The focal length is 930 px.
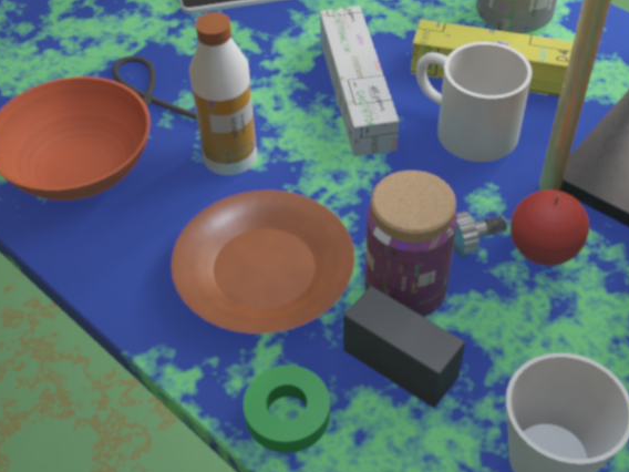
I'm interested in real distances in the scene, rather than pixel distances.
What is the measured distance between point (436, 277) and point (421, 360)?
0.08 metres

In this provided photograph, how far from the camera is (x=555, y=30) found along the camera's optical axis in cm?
103.1

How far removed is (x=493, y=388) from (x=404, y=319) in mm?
94

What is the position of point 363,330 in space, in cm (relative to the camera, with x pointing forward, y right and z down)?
(72.2, 3.8, 7.4)

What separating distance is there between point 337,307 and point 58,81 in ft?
1.20

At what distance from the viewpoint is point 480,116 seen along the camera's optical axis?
0.86 m

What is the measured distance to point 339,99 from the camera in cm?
94.8

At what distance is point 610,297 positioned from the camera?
0.80m

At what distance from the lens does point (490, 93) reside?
3.065ft

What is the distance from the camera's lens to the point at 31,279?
850 millimetres

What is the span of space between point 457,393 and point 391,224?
151 millimetres

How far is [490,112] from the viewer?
0.85 m

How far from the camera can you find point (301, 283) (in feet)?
2.65

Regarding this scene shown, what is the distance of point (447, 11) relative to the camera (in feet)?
3.47

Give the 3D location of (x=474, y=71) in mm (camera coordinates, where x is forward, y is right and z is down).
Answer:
(915, 158, -162)

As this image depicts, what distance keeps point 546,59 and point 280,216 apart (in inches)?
12.62

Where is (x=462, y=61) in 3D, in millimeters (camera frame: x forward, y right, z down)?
(900, 143, -169)
